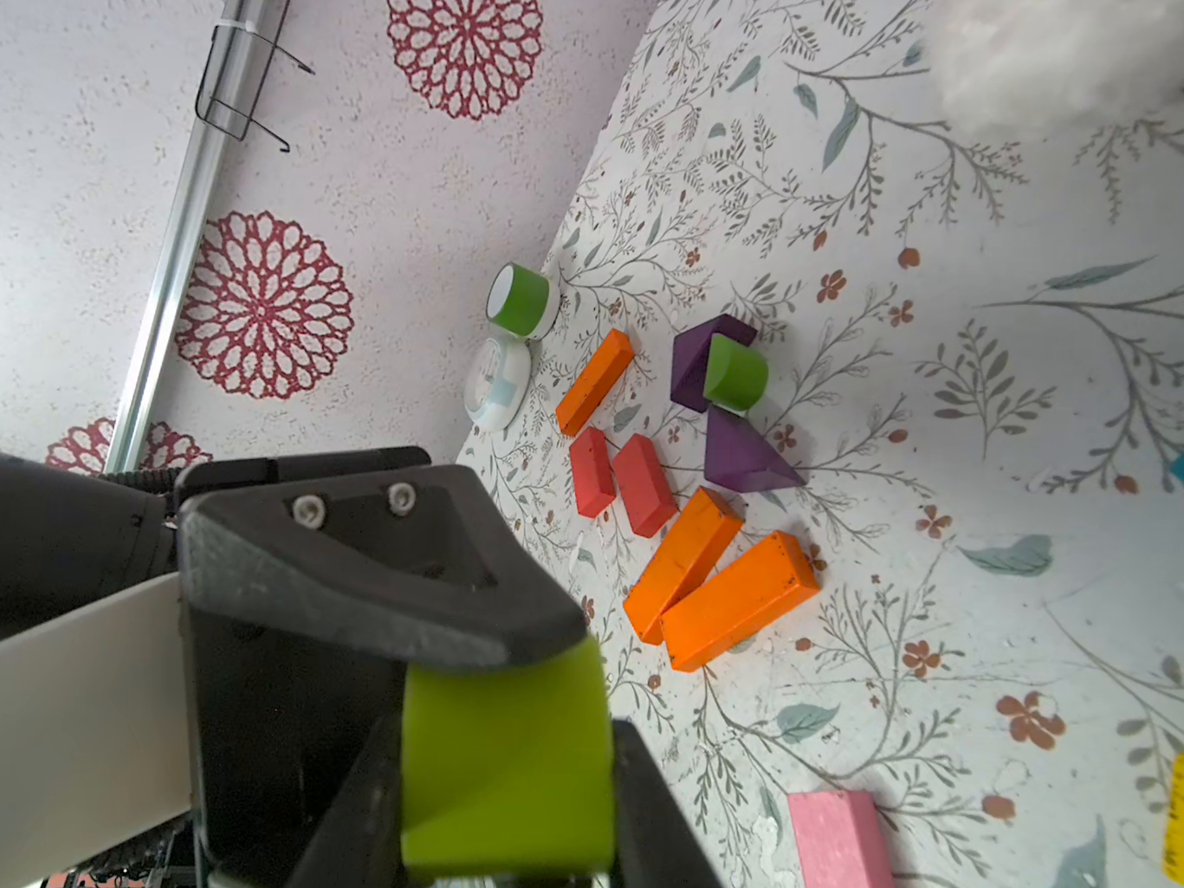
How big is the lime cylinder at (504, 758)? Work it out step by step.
Real size ≈ 3.0 cm
Edges: (402, 763), (613, 754)
Apparent size = √((613 - 402)² + (763 - 754)²) = 211 px
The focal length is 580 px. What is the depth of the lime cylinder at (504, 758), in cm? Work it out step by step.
Depth = focal length × real size / apparent size = 580 × 3.0 / 211 = 8.2 cm
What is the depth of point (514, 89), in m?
0.66
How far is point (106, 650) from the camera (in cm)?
11.4
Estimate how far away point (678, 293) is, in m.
0.43
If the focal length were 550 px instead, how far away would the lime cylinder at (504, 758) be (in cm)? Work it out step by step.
Depth = focal length × real size / apparent size = 550 × 3.0 / 211 = 7.8 cm
